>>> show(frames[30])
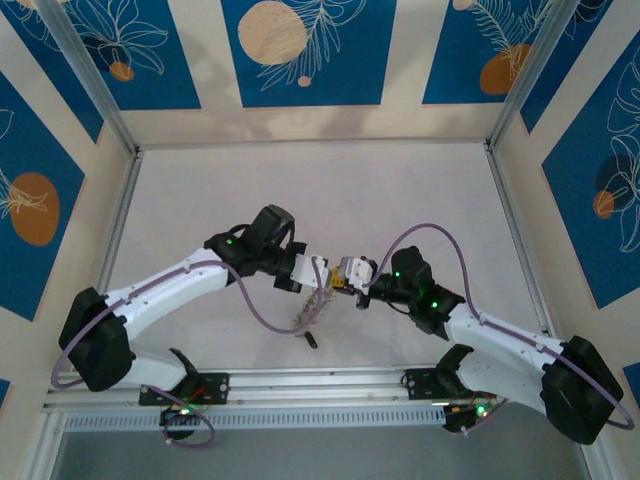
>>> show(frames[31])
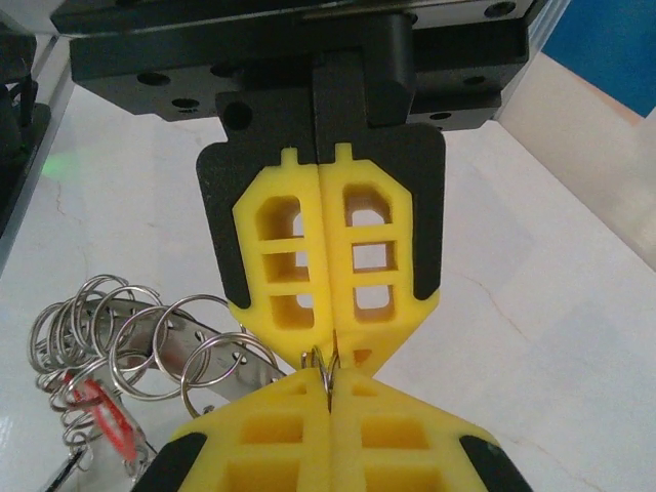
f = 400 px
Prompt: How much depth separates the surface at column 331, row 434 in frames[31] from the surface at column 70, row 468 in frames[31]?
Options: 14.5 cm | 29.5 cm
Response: 14.5 cm

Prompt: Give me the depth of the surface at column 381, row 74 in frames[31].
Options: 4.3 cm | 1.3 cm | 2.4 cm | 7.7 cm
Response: 7.7 cm

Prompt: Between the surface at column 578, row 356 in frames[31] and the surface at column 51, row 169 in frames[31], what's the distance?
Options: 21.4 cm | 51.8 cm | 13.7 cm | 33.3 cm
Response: 51.8 cm

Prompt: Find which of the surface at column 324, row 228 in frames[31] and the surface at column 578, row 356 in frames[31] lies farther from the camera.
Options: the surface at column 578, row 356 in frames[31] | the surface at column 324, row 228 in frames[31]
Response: the surface at column 578, row 356 in frames[31]

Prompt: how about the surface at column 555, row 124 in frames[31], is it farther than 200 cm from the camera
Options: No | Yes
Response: No

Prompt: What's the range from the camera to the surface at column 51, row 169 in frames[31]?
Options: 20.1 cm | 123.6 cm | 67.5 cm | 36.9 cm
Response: 36.9 cm

